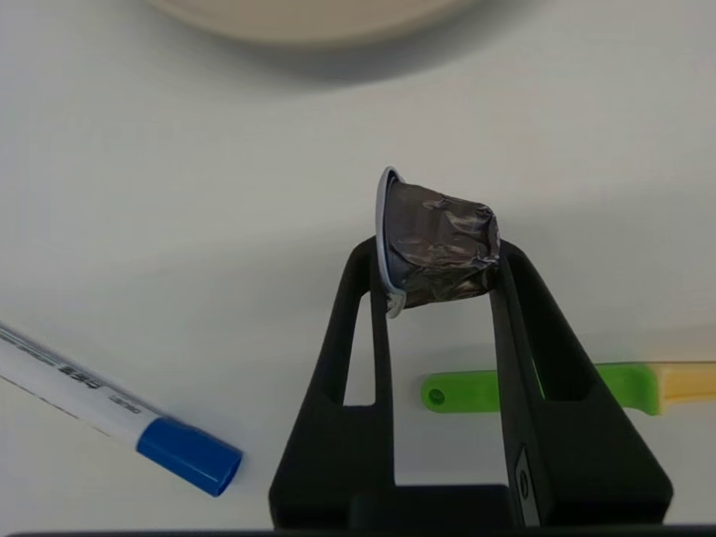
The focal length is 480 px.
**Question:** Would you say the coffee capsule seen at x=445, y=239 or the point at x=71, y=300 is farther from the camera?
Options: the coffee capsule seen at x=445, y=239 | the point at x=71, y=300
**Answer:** the point at x=71, y=300

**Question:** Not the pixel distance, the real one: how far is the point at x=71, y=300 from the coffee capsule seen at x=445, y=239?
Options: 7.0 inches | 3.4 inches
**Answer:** 7.0 inches

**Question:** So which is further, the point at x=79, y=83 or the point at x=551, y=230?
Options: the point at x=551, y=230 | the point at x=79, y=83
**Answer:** the point at x=79, y=83

